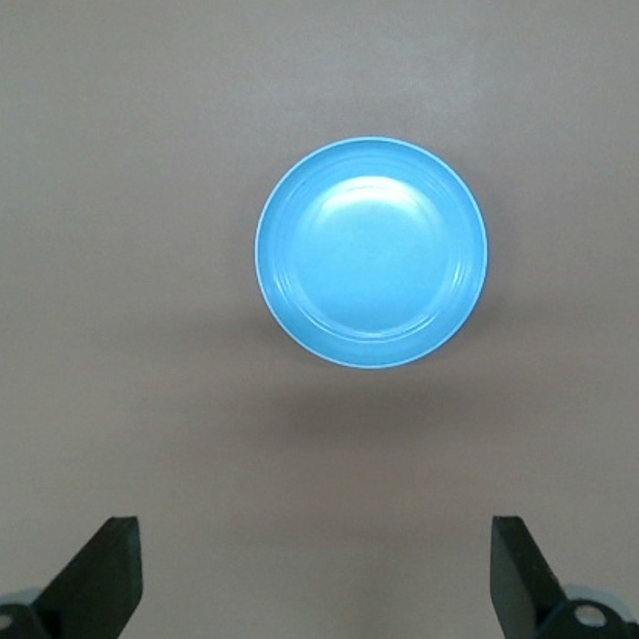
breadth of the blue plate (m) ... 0.196
